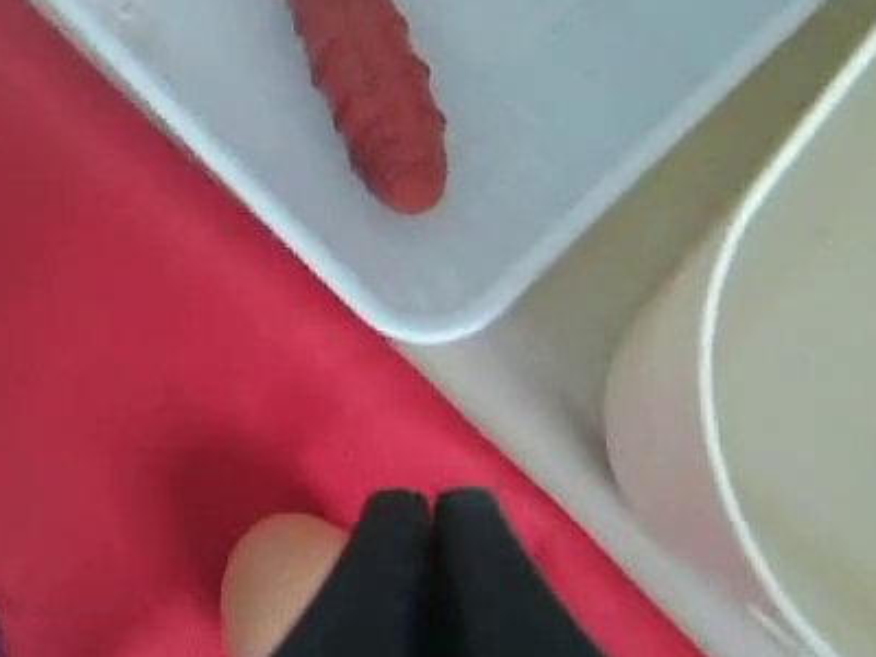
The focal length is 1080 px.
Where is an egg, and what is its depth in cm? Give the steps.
Pixel: (281, 563)
Opposite edges: (225, 641), (312, 518)
Span in the image = sqrt((312 - 225)^2 + (641 - 518)^2) = 151 px
Actual span: about 3.5 cm
Distance = focal length * actual span / span in the image = 1080 * 3.5 / 151 = 25.0 cm
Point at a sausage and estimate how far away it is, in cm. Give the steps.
Pixel: (369, 71)
Opposite edges: (312, 73), (409, 31)
Span in the image = sqrt((409 - 312)^2 + (73 - 31)^2) = 106 px
Actual span: about 2.9 cm
Distance = focal length * actual span / span in the image = 1080 * 2.9 / 106 = 29.5 cm
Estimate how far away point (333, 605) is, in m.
0.090
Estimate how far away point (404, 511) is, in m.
0.109
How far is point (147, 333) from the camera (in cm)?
29.0
